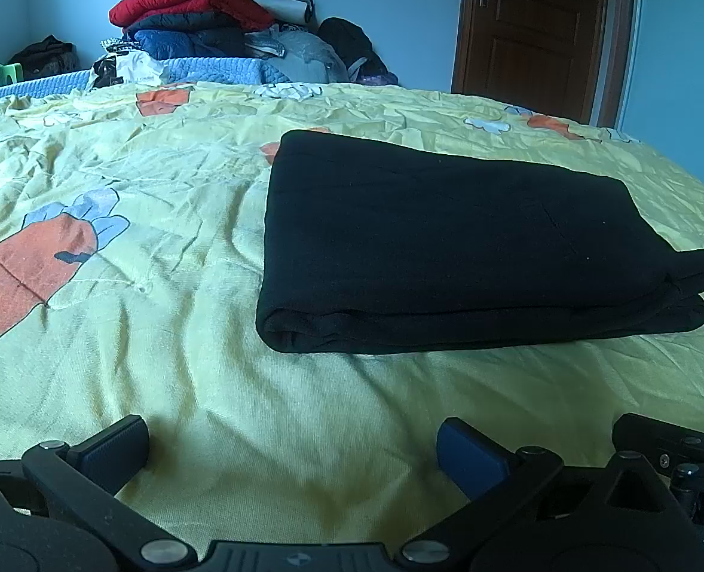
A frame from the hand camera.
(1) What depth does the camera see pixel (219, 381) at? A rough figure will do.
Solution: 151 millimeters
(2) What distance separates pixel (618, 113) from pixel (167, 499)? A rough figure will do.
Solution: 1644 millimeters
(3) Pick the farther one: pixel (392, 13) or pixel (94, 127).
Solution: Pixel (392, 13)
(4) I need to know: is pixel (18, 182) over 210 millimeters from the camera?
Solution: Yes
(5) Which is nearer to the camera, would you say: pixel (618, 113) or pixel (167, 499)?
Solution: Pixel (167, 499)
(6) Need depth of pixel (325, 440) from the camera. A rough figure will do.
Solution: 135 millimeters
